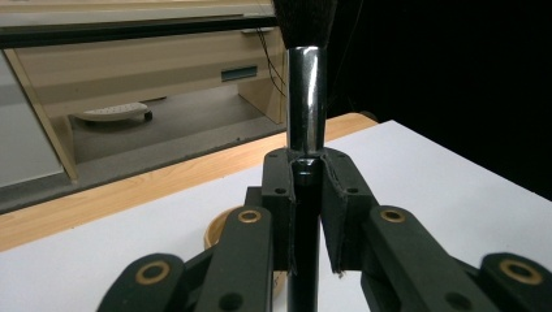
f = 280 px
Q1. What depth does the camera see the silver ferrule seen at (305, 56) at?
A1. roughly 7.9 cm

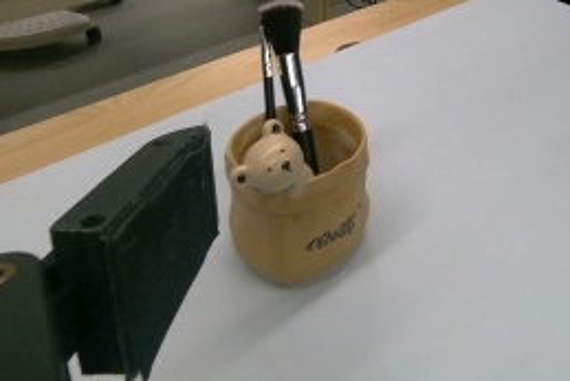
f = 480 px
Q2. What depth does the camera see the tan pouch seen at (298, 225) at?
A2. roughly 24.6 cm

